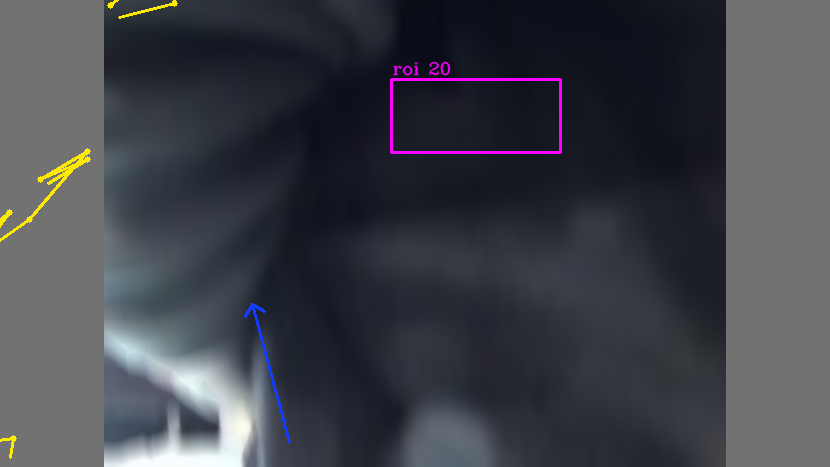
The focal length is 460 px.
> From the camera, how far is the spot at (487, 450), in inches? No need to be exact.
Estimated at 3 in.
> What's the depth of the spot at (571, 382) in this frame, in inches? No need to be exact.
Looks like 3 in.
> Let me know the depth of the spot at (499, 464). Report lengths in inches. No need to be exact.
Roughly 3 in.
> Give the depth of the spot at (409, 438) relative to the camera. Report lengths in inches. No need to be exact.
Maybe 3 in.
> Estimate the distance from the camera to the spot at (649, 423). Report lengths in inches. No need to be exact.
Roughly 3 in.
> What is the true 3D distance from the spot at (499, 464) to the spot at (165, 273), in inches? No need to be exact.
approx 2 in
